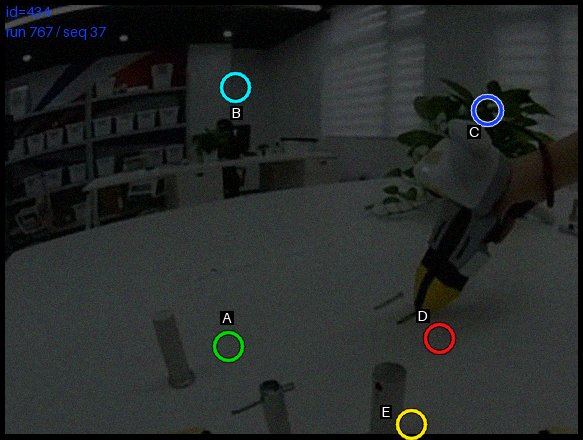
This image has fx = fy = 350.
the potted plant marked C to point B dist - 515 centimetres
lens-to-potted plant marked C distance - 77 centimetres
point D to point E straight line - 12 centimetres
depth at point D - 30 centimetres
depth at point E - 20 centimetres
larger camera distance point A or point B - point B
